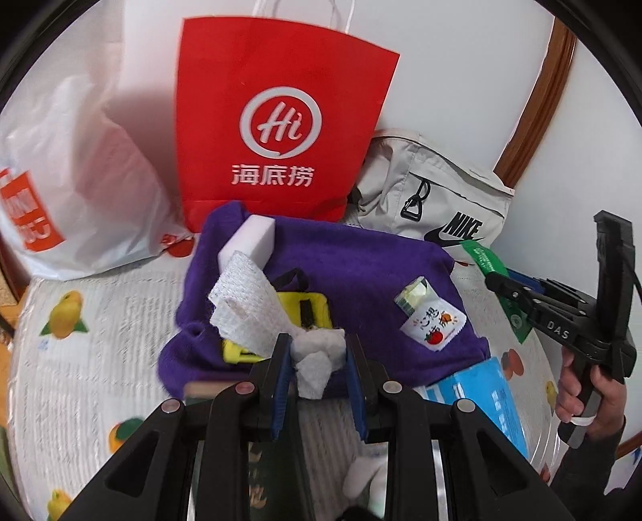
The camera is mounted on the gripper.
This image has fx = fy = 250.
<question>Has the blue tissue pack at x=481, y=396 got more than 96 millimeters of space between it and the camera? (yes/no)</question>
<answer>yes</answer>
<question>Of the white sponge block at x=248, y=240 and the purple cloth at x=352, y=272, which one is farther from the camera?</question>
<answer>the purple cloth</answer>
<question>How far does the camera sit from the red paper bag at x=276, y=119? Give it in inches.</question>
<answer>approx. 8.4 inches</answer>
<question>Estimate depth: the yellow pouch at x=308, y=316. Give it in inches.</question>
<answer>approx. 9.4 inches</answer>
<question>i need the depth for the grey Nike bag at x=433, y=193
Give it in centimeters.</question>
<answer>approx. 31.9 centimeters</answer>
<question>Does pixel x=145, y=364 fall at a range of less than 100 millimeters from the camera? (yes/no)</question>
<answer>no</answer>
